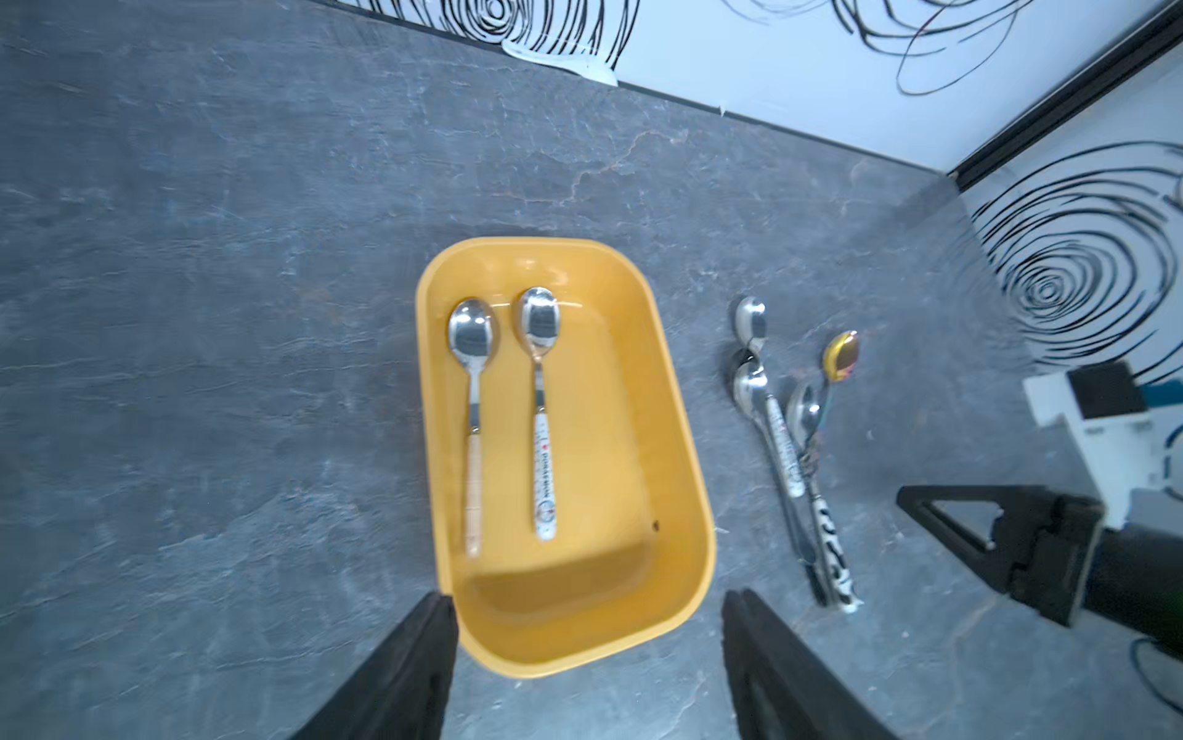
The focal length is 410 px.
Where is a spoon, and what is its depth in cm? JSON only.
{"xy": [536, 309], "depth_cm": 31.7}
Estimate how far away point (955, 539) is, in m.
0.295
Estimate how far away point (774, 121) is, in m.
0.580
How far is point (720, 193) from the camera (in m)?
0.475
